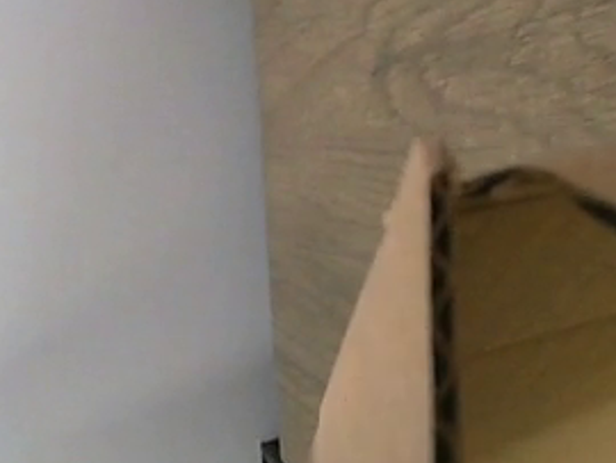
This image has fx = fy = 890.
How much farther away does the spot at pixel <90, 74> sit than the spot at pixel <327, 245>?
0.123 metres
How much farther away does the spot at pixel <101, 117> sit than the spot at pixel <398, 19>?
0.253 metres
Estimate depth: the spot at pixel <169, 33>.
0.686 metres
Guess how far the spot at pixel <37, 350> is from the lens.
0.679 metres
